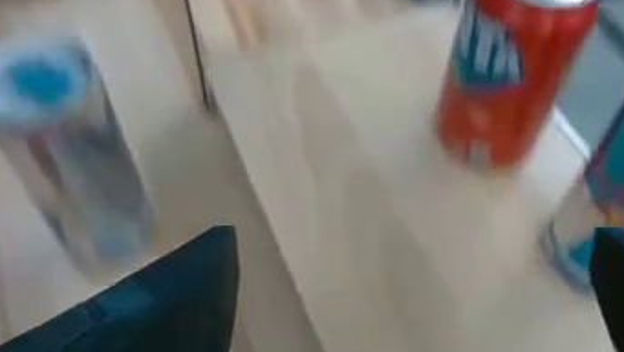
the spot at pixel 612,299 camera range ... 0.096 m
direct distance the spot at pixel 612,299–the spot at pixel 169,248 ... 0.310 m
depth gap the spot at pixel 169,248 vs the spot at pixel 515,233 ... 0.049 m
